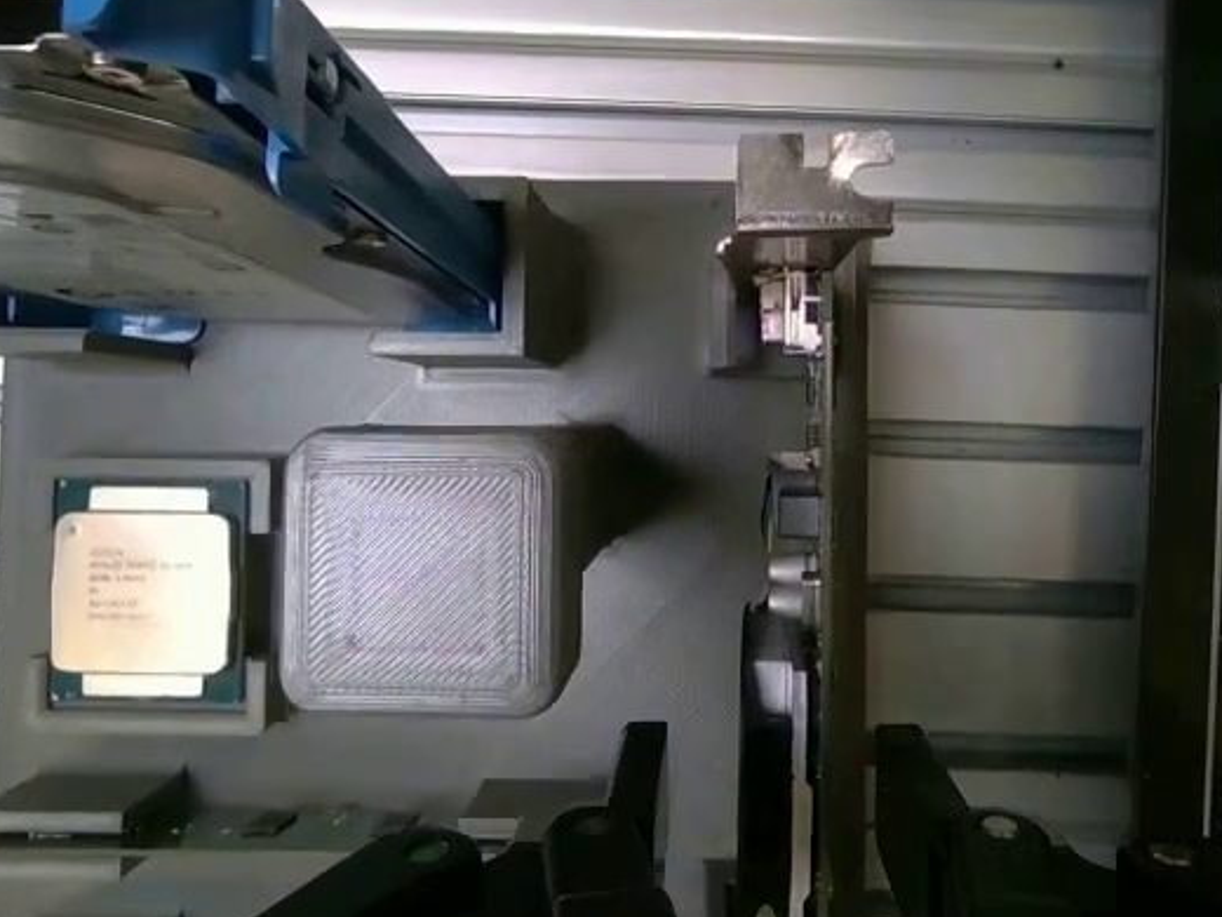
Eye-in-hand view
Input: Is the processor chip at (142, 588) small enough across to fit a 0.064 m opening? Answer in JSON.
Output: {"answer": true}
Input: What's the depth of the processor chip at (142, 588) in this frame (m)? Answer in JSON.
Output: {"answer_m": 0.216}
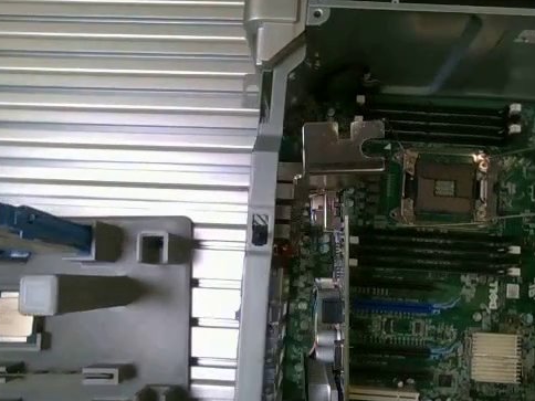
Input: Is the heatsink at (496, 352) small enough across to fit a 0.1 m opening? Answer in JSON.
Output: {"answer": true}
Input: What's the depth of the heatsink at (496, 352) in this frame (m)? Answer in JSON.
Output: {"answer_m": 0.396}
